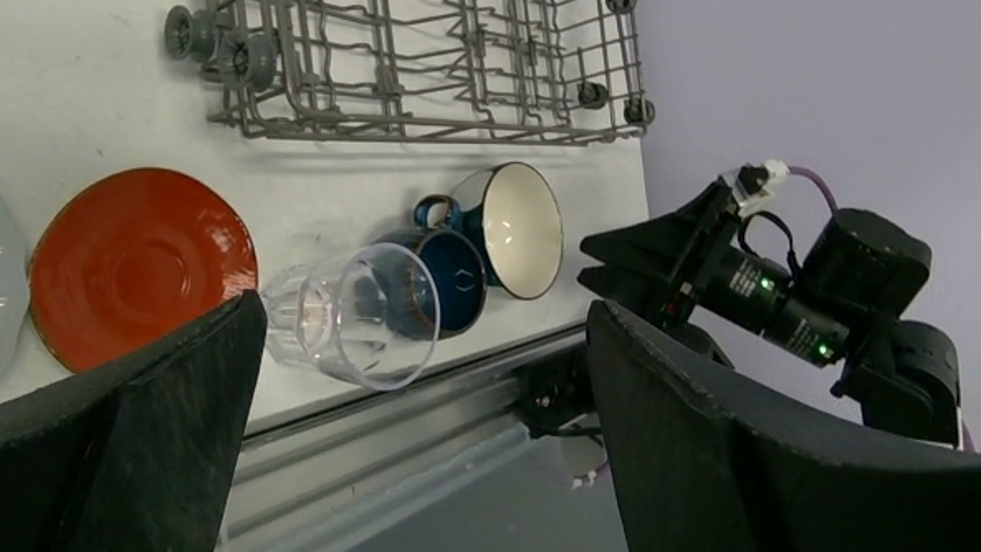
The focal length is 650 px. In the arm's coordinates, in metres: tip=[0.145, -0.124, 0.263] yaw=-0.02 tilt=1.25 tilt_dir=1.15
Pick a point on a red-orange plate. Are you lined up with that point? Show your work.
Red-orange plate: pixel (148, 248)
Spot straight below the gripper: (50, 324)
Error right in the image ≈ 0.044 m
Error up in the image ≈ 0.042 m
Image right, in the arm's axes = (cos(yaw), sin(yaw)) = (cos(-0.02), sin(-0.02)) = (1.000, -0.020)
Image up, in the arm's axes = (-sin(yaw), cos(yaw)) = (0.020, 1.000)
Move = error right * image right + error up * image up = 0.044 * (1.000, -0.020) + 0.042 * (0.020, 1.000) = (0.045, 0.041) m
New position = tip + move = (0.145, -0.124) + (0.045, 0.041) = (0.190, -0.083) m
Length of the move = sqrt(0.045^2 + 0.041^2) = 0.061 m
Lined up (within 0.02 m)? 0.061 >= 0.02, so no
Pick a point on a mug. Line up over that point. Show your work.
Mug: pixel (505, 207)
Spot straight below the gripper: (50, 324)
Error right in the image ≈ 0.331 m
Error up in the image ≈ 0.112 m
Image right, in the arm's axes = (cos(yaw), sin(yaw)) = (cos(-0.02), sin(-0.02)) = (1.000, -0.020)
Image up, in the arm's axes = (-sin(yaw), cos(yaw)) = (0.020, 1.000)
Move = error right * image right + error up * image up = 0.331 * (1.000, -0.020) + 0.112 * (0.020, 1.000) = (0.333, 0.105) m
New position = tip + move = (0.145, -0.124) + (0.333, 0.105) = (0.478, -0.019) m
Length of the move = sqrt(0.333^2 + 0.105^2) = 0.349 m
Lined up before the move (within 0.02 m)? 0.349 >= 0.02, so no
